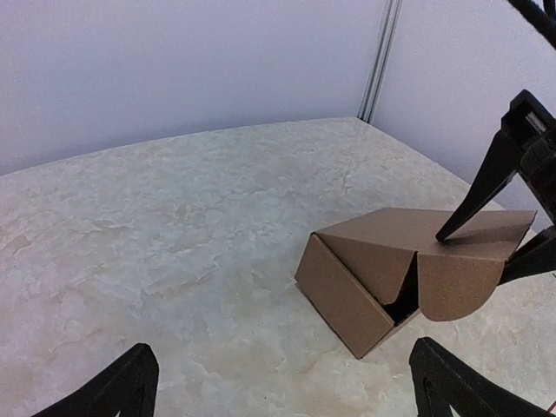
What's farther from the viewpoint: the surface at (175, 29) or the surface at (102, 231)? The surface at (175, 29) is the more distant one.
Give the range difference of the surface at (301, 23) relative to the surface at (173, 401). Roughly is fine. Around 38 cm, I think.
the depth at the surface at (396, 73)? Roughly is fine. Roughly 73 cm.
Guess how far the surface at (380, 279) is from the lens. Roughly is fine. Its depth is about 20 cm.
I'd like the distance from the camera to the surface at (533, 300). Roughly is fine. Around 32 cm.
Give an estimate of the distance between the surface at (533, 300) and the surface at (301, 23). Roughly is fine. roughly 65 cm
